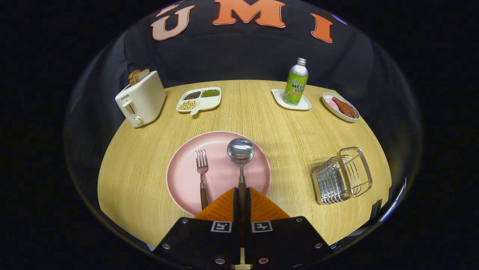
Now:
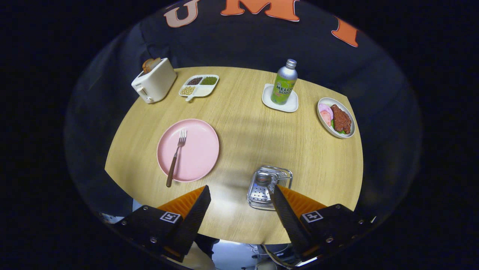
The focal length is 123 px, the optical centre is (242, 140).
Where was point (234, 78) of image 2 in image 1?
[236, 89]
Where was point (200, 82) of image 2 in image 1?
[201, 95]
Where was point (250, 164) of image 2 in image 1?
[302, 165]
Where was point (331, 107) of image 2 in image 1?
[333, 99]
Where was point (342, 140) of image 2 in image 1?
[354, 123]
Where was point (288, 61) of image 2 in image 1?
[299, 59]
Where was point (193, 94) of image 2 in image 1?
[197, 108]
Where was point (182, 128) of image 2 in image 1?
[198, 148]
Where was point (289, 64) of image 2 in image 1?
[300, 61]
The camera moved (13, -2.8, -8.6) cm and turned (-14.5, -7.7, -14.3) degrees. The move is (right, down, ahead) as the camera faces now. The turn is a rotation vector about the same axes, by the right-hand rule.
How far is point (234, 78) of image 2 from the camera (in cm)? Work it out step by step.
In image 1: (236, 89)
Lens distortion: too large to triangulate
Estimated depth ≈ 45.1 cm
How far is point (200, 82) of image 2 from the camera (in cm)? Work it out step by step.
In image 1: (201, 95)
Lens distortion: too large to triangulate
Estimated depth ≈ 42.2 cm
